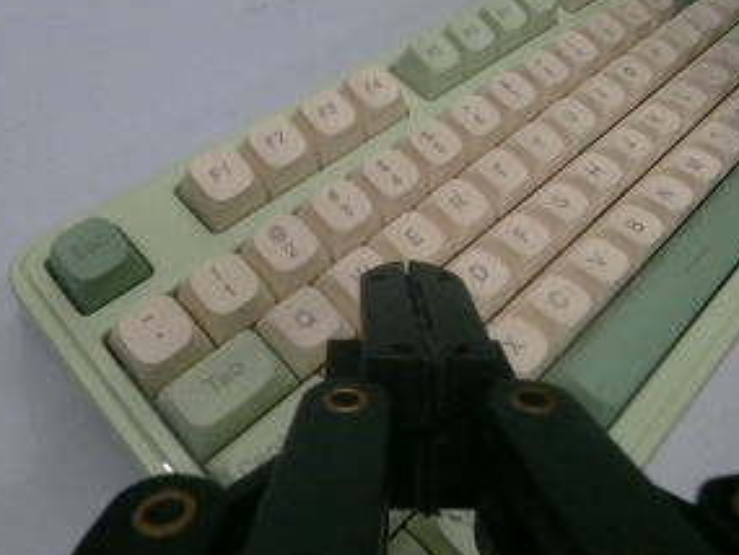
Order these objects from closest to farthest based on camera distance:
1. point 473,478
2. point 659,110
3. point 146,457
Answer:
point 473,478 → point 146,457 → point 659,110

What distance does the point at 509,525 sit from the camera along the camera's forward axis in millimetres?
67

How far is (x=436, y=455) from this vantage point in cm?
7.6

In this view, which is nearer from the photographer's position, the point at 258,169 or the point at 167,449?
the point at 167,449

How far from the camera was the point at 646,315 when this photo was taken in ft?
0.483

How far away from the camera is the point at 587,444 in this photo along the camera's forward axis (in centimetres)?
6.2

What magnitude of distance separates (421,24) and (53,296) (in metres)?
0.204

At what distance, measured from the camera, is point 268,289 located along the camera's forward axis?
0.452 ft

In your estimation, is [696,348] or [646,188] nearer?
[696,348]

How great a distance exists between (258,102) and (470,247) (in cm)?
11.6

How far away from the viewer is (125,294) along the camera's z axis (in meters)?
0.135

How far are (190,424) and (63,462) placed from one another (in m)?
0.049

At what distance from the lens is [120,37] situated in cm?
23.7

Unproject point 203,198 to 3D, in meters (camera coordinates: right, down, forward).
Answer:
(-0.044, -0.021, 0.145)

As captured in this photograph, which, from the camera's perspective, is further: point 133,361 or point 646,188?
point 646,188

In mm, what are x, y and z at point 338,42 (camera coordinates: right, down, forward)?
(-14, -104, 248)

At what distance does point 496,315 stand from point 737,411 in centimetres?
8.1

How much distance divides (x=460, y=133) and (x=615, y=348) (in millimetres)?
77

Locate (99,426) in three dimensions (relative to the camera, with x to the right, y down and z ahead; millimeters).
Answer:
(-71, 39, 145)

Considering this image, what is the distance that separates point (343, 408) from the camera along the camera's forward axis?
0.068 meters

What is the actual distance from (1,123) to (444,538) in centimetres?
21.0

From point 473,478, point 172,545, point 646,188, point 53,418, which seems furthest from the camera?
point 646,188

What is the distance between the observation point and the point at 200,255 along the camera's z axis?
0.144 meters
